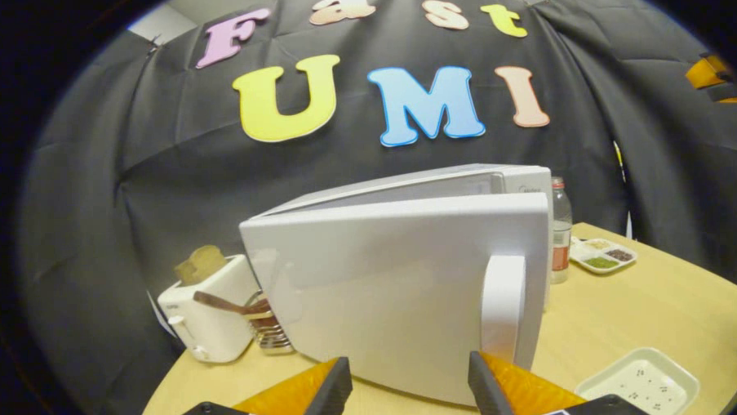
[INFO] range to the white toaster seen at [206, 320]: 36 cm
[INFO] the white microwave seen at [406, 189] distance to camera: 34 cm
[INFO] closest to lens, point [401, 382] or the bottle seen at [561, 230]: point [401, 382]
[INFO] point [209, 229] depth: 70 cm
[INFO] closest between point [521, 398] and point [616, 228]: point [521, 398]
